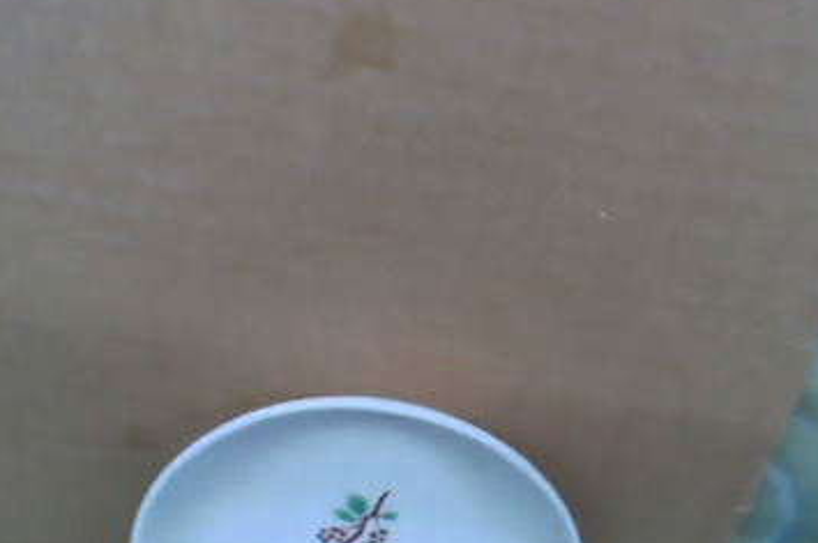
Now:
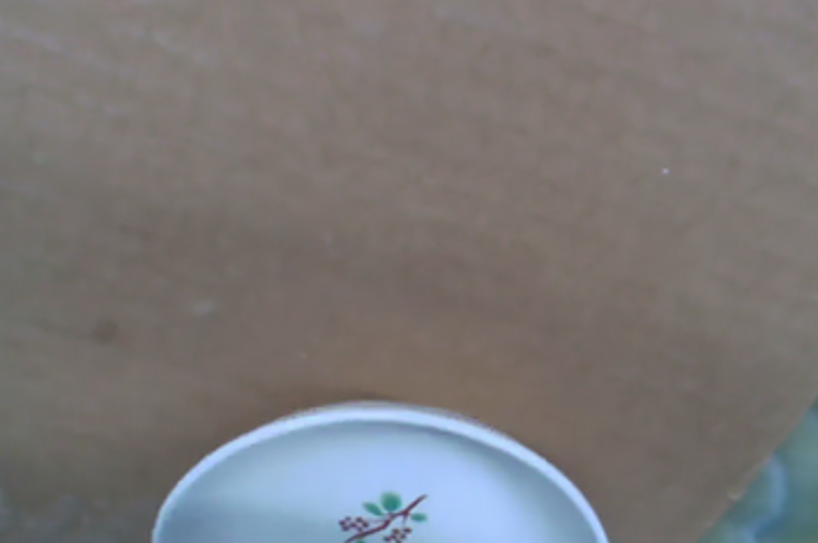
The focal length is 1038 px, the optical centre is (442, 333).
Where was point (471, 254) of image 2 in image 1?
[442, 317]
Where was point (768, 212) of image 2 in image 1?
[705, 237]
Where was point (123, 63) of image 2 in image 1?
[106, 197]
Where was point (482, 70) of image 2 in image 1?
[417, 152]
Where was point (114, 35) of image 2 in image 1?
[94, 175]
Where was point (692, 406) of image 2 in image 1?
[679, 428]
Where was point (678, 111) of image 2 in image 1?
[600, 160]
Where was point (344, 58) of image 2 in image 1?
[294, 162]
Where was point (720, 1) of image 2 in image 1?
[613, 59]
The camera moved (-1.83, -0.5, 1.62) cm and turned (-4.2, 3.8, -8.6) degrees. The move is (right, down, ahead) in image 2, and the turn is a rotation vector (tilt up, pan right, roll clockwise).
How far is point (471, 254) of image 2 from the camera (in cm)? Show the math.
In image 1: (442, 317)
Lens distortion: small
Without the rotation = (442, 317) rotated by (4.2, -3.8, 8.6) degrees = (381, 236)
Disparity in x = 381 - 471 = -90 px
Pixels from centre = 381 - 442 = -61 px
Depth = (focal length * move right - pixels from centre * move ahead) / disparity = (1038 * (-1.83) - (-61) * 1.62) / (-90) = (-1899.54 - (-98.82)) / (-90) = -1800.72 / (-90) = 20.0 cm
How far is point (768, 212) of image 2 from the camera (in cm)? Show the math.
In image 1: (705, 237)
Lens distortion: small
Without the rotation = (705, 237) rotated by (4.2, -3.8, 8.6) degrees = (652, 197)
Disparity in x = 652 - 768 = -116 px
Pixels from centre = 652 - 442 = 210 px
Depth = (focal length * move right - pixels from centre * move ahead) / disparity = (1038 * (-1.83) - 210 * 1.62) / (-116) = (-1899.54 - 340.2) / (-116) = -2239.74 / (-116) = 19.3 cm
